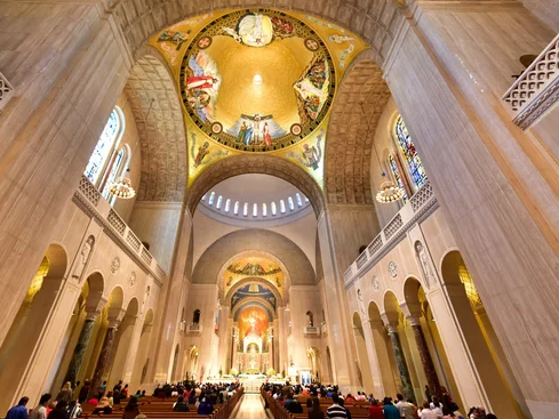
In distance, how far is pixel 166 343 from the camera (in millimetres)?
11639

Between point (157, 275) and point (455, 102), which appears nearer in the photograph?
point (455, 102)

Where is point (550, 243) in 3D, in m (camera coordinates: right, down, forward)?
(3.09, 0.39, 3.49)

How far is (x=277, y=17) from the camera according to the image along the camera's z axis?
10670 millimetres

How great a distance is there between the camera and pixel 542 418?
3360mm

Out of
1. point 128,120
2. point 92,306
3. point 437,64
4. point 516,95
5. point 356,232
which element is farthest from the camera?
point 356,232

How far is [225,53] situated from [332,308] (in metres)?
12.9

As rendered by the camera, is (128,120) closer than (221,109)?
Yes

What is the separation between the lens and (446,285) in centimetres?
618

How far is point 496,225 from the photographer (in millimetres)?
3959

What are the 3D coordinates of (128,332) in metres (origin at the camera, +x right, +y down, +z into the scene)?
(-5.53, 4.49, 9.55)

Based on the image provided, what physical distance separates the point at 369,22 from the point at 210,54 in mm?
7269

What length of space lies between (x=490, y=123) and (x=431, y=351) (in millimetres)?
7796

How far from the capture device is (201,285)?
20787mm

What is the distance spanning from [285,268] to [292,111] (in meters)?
12.1

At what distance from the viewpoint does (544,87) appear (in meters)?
3.82

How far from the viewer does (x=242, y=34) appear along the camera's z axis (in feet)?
36.8

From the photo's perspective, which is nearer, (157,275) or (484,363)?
(484,363)

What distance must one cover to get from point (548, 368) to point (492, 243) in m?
1.45

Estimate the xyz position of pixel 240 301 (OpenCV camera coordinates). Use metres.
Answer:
(-4.67, 10.64, 31.44)

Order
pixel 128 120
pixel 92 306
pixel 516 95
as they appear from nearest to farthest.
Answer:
pixel 516 95, pixel 92 306, pixel 128 120

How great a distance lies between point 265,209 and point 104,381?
15292 millimetres

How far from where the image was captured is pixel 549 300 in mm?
3386
